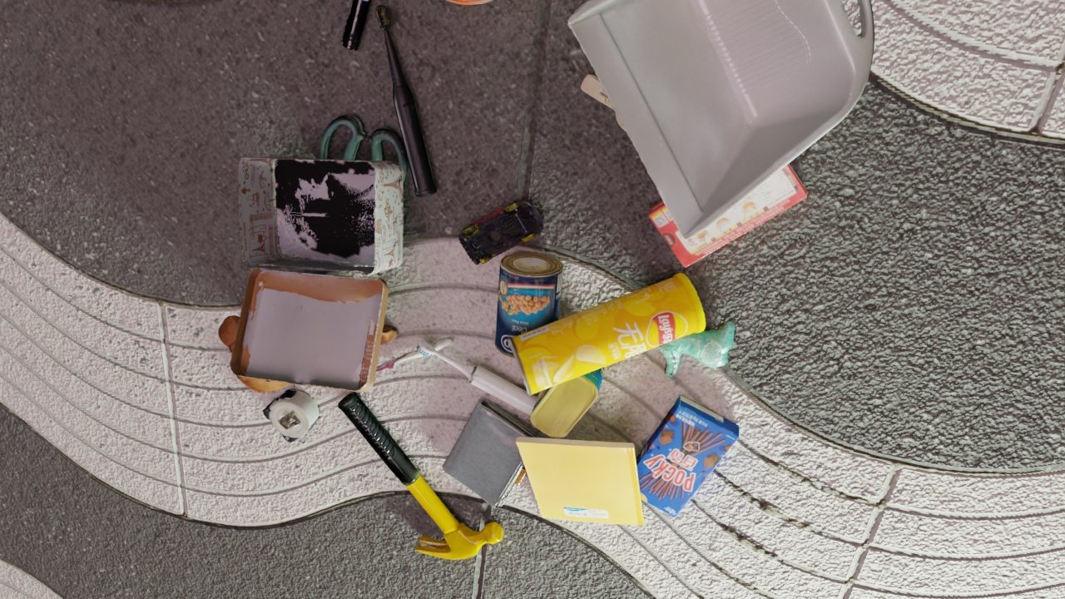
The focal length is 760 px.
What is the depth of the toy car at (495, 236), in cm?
89.8
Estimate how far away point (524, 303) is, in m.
0.870
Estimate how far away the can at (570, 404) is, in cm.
93.7
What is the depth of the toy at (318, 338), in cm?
98.3
